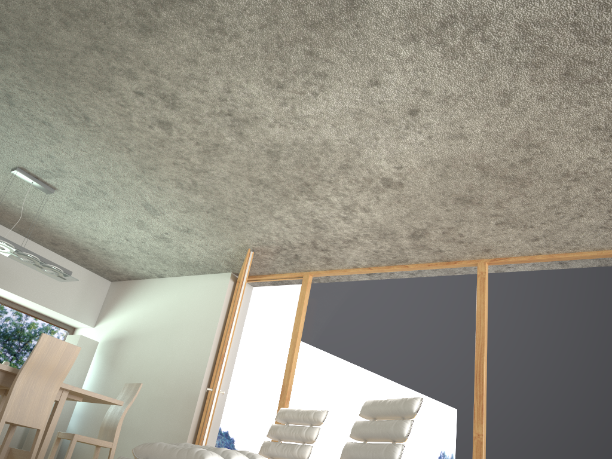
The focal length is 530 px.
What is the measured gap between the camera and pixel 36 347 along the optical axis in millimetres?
3913

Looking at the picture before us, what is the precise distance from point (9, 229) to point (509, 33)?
19.4 ft

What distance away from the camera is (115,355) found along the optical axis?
21.5 feet

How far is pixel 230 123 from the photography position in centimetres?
368

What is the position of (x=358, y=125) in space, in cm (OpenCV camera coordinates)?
(34, -58, 345)

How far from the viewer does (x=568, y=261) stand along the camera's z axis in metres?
4.41

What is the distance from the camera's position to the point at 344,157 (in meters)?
3.79

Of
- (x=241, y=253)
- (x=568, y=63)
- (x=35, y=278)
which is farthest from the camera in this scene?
(x=35, y=278)

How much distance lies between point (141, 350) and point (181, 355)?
0.69 meters

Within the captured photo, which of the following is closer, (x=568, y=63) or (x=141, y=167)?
(x=568, y=63)

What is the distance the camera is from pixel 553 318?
424 centimetres

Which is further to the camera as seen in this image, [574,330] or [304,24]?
[574,330]

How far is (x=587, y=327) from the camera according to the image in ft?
13.4

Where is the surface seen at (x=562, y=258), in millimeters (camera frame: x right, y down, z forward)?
(2152, 376, 4441)

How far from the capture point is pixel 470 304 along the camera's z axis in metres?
4.66

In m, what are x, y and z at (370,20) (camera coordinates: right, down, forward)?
(0.33, -0.99, 2.71)

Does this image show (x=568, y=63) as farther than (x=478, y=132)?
No

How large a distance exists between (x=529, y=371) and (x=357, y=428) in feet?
5.04

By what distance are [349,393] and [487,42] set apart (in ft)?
11.0

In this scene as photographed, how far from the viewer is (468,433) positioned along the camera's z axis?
414cm

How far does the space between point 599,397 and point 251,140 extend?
3.12 meters

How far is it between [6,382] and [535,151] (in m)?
4.15

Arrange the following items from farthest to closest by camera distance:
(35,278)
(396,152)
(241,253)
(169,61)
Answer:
(35,278) → (241,253) → (396,152) → (169,61)
